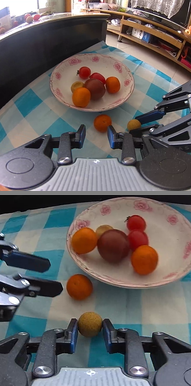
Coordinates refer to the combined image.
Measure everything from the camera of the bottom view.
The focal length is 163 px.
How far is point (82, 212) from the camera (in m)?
0.242
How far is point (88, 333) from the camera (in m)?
0.135
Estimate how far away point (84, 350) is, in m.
0.164
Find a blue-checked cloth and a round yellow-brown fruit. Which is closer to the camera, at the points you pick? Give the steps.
Blue-checked cloth: at (189, 304), depth ≈ 17.0 cm
Round yellow-brown fruit: at (90, 327), depth ≈ 13.4 cm
Depths: 13.4 < 17.0
Closer to the camera: round yellow-brown fruit
